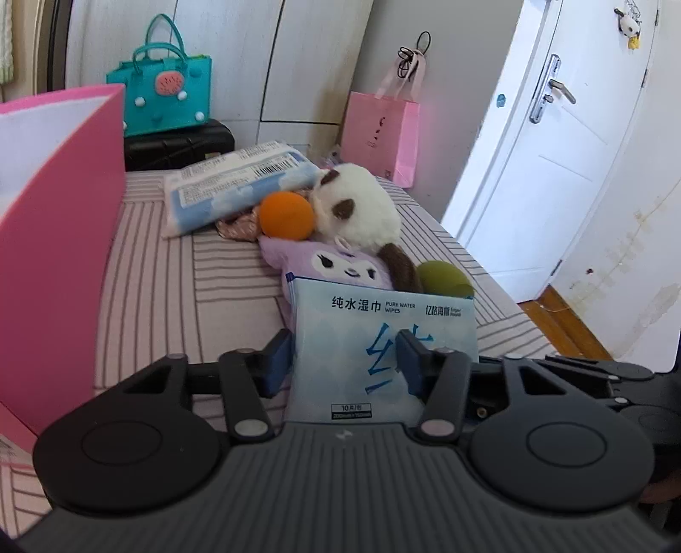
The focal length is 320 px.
**What is the direct line distance between the pink paper bag at (383,131) and point (330,357) (mm)? Reply in plain English.**
Straight-line distance, the pink paper bag at (383,131) to point (330,357): 882 mm.

**What's the camera depth reading for the white plush at (362,204) (mm)? Use a full sentence.**
The distance between the lens and the white plush at (362,204) is 229 mm.

**Tell me if the teal bag at (161,88) is farther away than the orange ball at (286,213). Yes or no?**
yes

**Could you check if the green ball at (443,277) is closer to the camera than 110 mm? Yes or no?**
no

**For this image, is the camera closer to the large tissue pack at (230,187) or not, when compared with the purple plush at (336,263)? Yes or no?**
no

**Could you check if point (525,176) is closer to the camera than 600 mm? Yes or no?**
no

